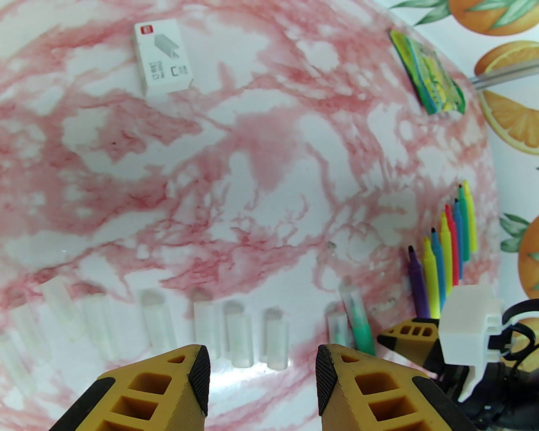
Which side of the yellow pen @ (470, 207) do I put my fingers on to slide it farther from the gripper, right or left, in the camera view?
left
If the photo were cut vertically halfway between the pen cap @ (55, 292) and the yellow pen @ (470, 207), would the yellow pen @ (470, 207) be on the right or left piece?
right
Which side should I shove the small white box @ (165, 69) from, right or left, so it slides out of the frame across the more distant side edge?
left
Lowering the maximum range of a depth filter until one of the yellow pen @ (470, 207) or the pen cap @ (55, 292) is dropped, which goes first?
the yellow pen
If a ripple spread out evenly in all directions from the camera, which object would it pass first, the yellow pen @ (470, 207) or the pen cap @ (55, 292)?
the pen cap
